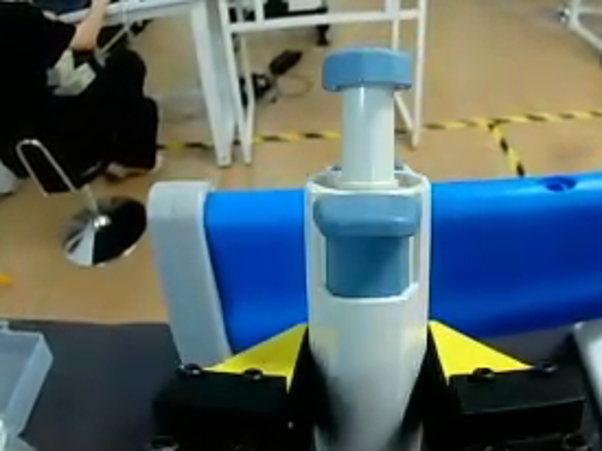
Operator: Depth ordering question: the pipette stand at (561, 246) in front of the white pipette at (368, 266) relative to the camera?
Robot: No.
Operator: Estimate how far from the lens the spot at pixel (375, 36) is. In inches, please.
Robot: From where the picture was taken, the spot at pixel (375, 36) is about 112.7 inches away.
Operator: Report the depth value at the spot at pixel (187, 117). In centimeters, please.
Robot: The spot at pixel (187, 117) sits 226.2 centimeters from the camera.
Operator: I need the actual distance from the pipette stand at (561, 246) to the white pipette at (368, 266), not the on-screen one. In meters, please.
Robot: The distance from the pipette stand at (561, 246) to the white pipette at (368, 266) is 0.119 meters.
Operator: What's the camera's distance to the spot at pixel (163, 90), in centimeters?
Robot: The spot at pixel (163, 90) has a depth from the camera of 254.0 centimeters.
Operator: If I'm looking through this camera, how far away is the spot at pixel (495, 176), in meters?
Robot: From where the picture was taken, the spot at pixel (495, 176) is about 1.723 meters away.
